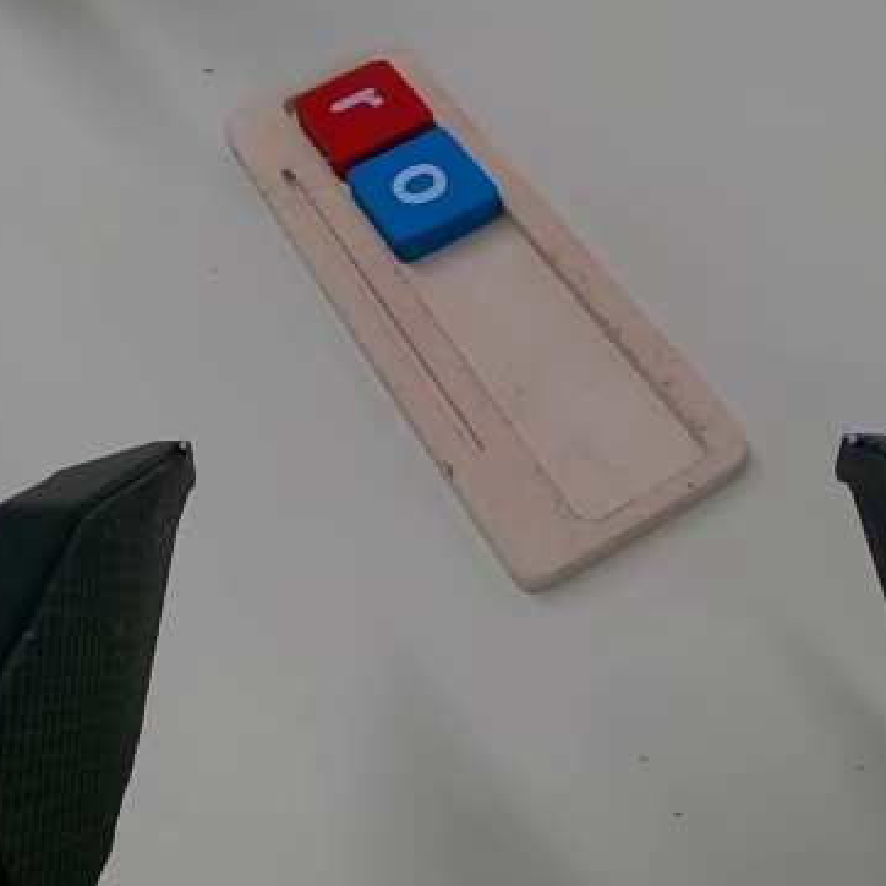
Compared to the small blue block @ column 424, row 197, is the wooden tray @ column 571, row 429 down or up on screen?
down

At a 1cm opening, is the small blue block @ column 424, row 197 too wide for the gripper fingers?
yes

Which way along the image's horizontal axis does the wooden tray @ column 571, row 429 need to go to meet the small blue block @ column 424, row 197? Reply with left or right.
left

